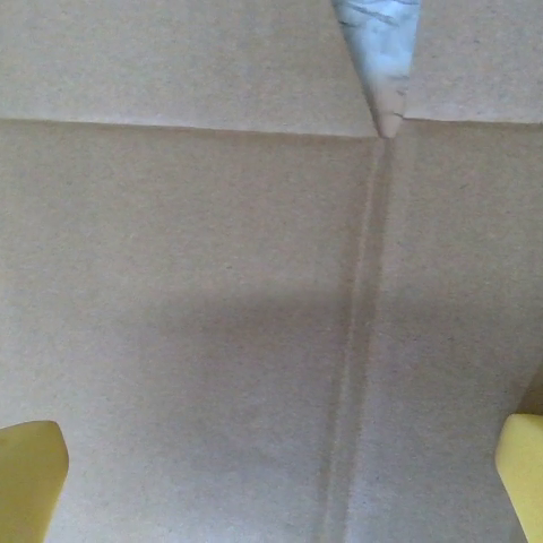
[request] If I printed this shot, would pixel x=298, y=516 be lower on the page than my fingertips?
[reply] yes
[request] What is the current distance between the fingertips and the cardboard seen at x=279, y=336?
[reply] 1.0 in
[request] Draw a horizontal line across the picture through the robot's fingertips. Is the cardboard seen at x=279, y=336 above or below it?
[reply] above
